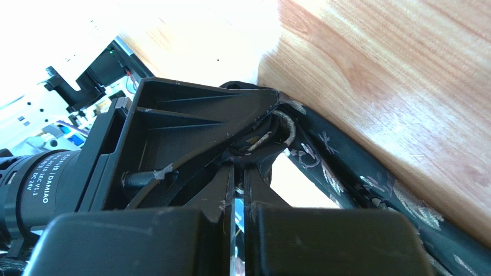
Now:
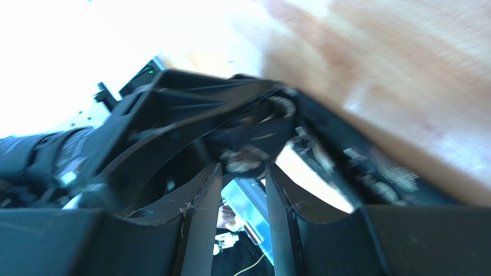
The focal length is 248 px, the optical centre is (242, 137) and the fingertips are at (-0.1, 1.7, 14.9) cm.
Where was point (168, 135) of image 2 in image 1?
[169, 177]
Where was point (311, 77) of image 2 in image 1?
[327, 97]
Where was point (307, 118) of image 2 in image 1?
[314, 135]
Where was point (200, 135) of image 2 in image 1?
[203, 166]
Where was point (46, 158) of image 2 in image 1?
[6, 200]
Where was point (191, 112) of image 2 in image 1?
[187, 133]
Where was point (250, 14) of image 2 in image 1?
[257, 17]
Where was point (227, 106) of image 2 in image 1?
[228, 130]
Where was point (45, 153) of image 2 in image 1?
[2, 193]
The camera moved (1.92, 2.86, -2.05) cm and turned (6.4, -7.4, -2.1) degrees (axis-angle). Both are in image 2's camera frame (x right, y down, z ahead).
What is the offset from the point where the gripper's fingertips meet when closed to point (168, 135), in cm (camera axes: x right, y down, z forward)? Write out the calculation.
Match in image 1: (169, 177)
Lens distortion: small
Without the rotation = (169, 177) rotated by (-6.4, 7.4, 2.1) degrees = (200, 202)
Disparity in y = 202 - 135 = 67 px
Pixels from centre = 202 - 137 = 65 px
Depth = (focal length * move down - pixels from centre * move ahead) / disparity = (248 * 2.86 - 65 * (-2.05)) / 67 = (709.28 - (-133.25)) / 67 = 842.53 / 67 = 12.6 cm
Right of the camera = (x - centre x) * depth / focal length = (168 - 242) * 12.6 / 248 = -3.8 cm
Down from the camera = (y - centre y) * depth / focal length = (135 - 137) * 12.6 / 248 = -0.1 cm
Offset = (right, down, depth) - fingertips = (-3.8, -0.1, 12.6) - (-0.1, 1.7, 14.9) = (-3.7, -1.8, -2.3) cm
Between the fingers? no
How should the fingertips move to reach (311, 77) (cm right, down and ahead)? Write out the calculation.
Match in image 1: (327, 97)
Lens distortion: small
Without the rotation = (327, 97) rotated by (-6.4, 7.4, 2.1) degrees = (364, 128)
Disparity in x = 364 - 311 = 53 px
Pixels from centre = 364 - 242 = 122 px
Depth = (focal length * move right - pixels from centre * move ahead) / disparity = (248 * 1.92 - 122 * (-2.05)) / 53 = (476.16 - (-250.1)) / 53 = 726.26 / 53 = 13.7 cm
Right of the camera = (x - centre x) * depth / focal length = (311 - 242) * 13.7 / 248 = 3.8 cm
Down from the camera = (y - centre y) * depth / focal length = (77 - 137) * 13.7 / 248 = -3.3 cm
Offset = (right, down, depth) - fingertips = (3.8, -3.3, 13.7) - (-0.1, 1.7, 14.9) = (3.9, -5.0, -1.2) cm
Between the fingers? no
